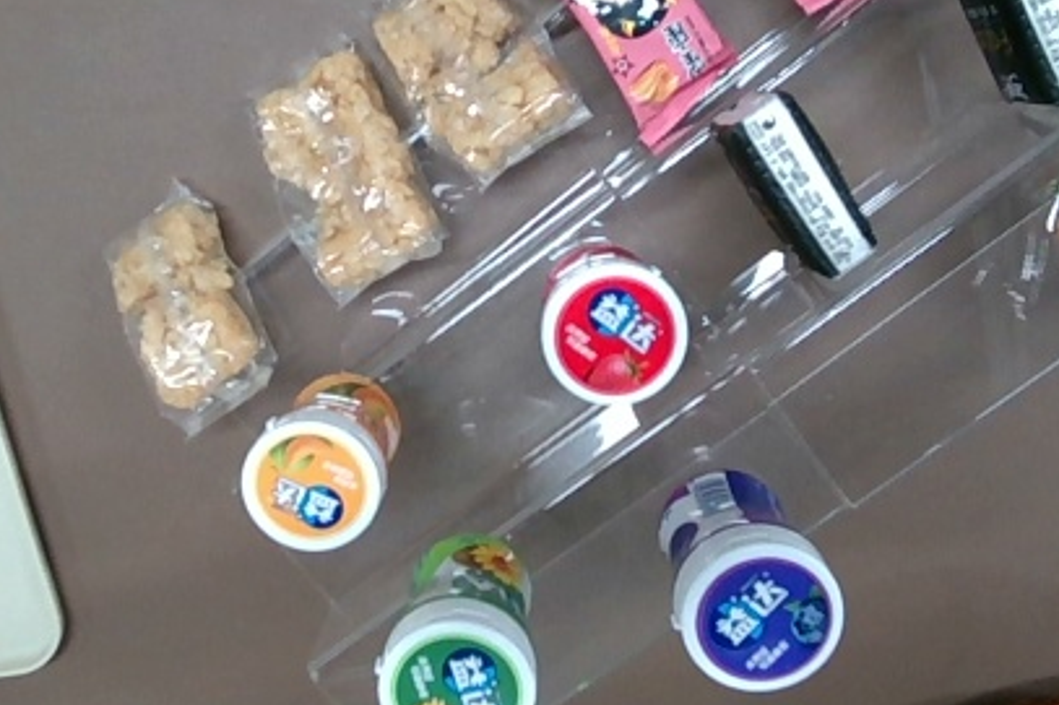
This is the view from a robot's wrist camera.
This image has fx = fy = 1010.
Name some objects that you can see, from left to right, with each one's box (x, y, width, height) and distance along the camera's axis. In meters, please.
- wrapped crispy snack: [107, 182, 169, 252]; 0.498 m
- white lidded jar: [239, 372, 162, 180]; 0.390 m
- wrapped crispy snack: [255, 47, 190, 257]; 0.487 m
- white lidded jar: [541, 245, 149, 161]; 0.375 m
- white lidded jar: [658, 471, 188, 221]; 0.333 m
- black snack box: [713, 91, 164, 187]; 0.384 m

